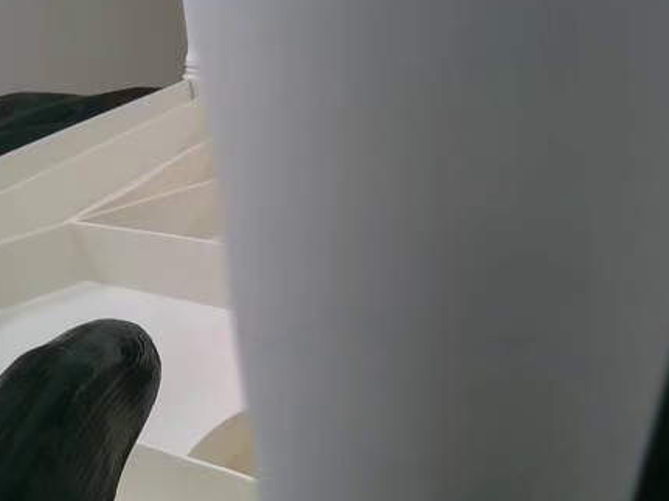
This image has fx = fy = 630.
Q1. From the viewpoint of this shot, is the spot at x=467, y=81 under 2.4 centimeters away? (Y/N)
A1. N.

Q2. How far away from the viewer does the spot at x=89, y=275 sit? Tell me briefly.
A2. Estimated at 28.1 centimeters.

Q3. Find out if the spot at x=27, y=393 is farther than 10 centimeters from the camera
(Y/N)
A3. N.

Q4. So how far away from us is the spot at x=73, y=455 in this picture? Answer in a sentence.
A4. I'd say 6.6 centimeters.

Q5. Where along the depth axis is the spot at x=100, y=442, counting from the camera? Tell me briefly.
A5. 7.3 centimeters or so.

